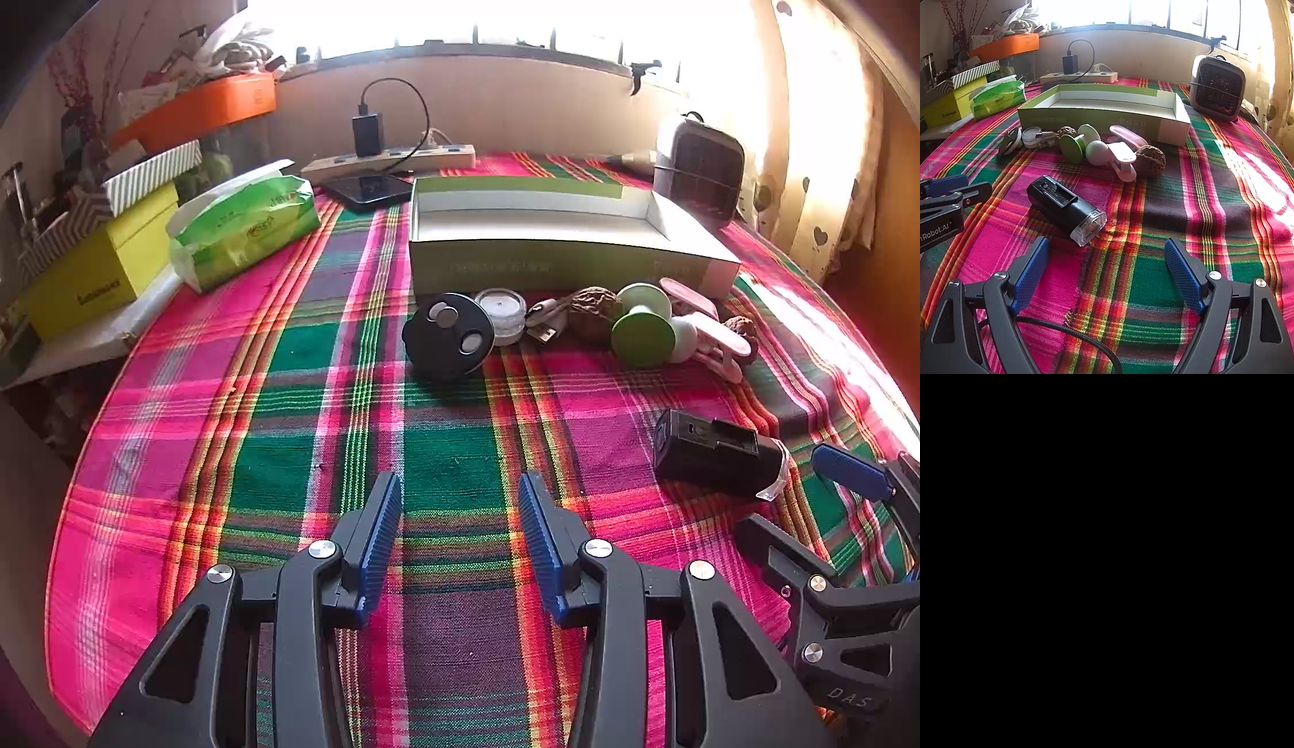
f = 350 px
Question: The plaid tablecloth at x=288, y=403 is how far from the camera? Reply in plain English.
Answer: From where the picture was taken, the plaid tablecloth at x=288, y=403 is about 0.155 m away.

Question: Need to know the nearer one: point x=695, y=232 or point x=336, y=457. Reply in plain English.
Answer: Between point x=695, y=232 and point x=336, y=457, the one more in the foreground is point x=336, y=457.

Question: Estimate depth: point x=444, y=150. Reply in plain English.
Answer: The distance from the camera to point x=444, y=150 is 0.425 m.

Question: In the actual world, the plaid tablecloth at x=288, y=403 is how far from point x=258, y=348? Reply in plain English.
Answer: The distance separating the plaid tablecloth at x=288, y=403 and point x=258, y=348 is roughly 0.056 m.

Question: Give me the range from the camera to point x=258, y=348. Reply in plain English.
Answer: The camera depth at point x=258, y=348 is 0.183 m.

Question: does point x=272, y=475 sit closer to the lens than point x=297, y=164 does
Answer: Yes.

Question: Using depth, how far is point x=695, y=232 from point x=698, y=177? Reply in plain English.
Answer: The distance of point x=695, y=232 from point x=698, y=177 is about 0.135 m.

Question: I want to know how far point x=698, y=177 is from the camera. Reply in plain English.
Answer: Measured from the camera, point x=698, y=177 is 0.282 m away.

